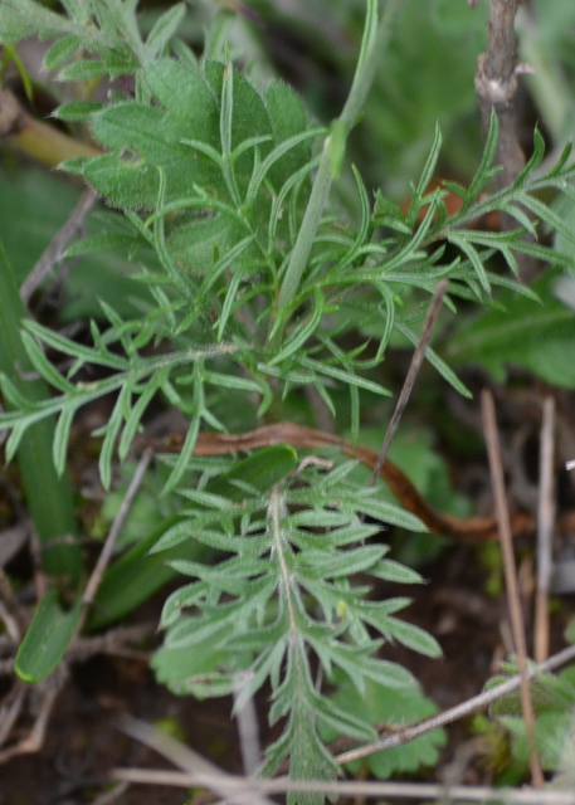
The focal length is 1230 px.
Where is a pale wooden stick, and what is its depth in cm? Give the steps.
Pixel: (511, 577)
Edge pixels: (485, 389), (537, 785)
Apparent span = √((537 − 485)² + (785 − 389)²) = 399 px
True span ≈ 5.5 cm
Depth = focal length × true span ÷ apparent span = 1230 × 5.5 ÷ 399 = 17.0 cm
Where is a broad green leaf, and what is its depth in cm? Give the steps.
Pixel: (47, 638)
Edge pixels: (24, 681), (78, 599)
Apparent span = √((78 − 24)² + (681 − 599)²) = 98 px
True span ≈ 1.4 cm
Depth = focal length × true span ÷ apparent span = 1230 × 1.4 ÷ 98 = 17.6 cm
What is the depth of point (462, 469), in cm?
22.9
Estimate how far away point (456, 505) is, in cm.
21.8
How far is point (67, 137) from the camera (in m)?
0.202
